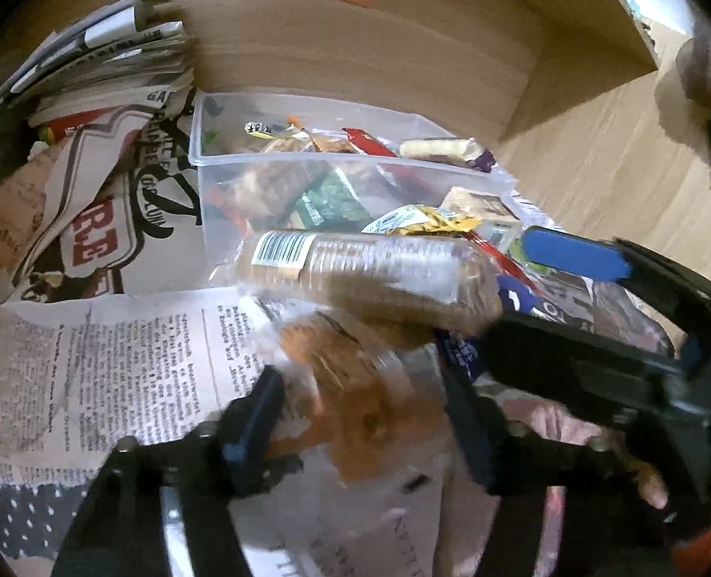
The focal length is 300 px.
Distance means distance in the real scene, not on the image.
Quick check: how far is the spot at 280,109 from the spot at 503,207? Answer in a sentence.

Taking depth into account, the spot at 280,109 and the spot at 503,207 are 221 mm apart.

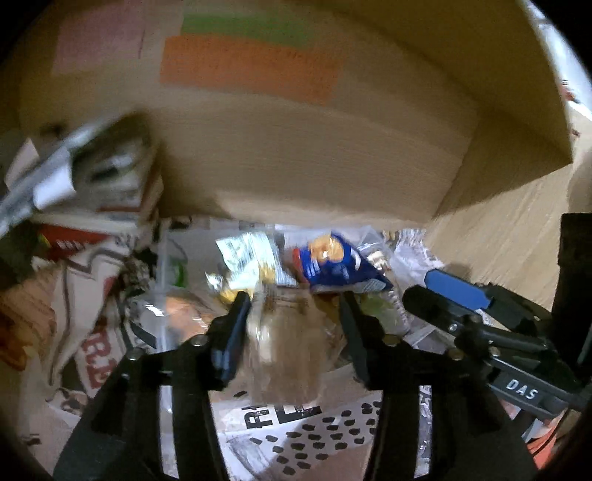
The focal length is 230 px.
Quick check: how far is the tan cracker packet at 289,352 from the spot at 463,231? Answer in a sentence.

Taking depth into account, the tan cracker packet at 289,352 and the spot at 463,231 are 419 mm apart.

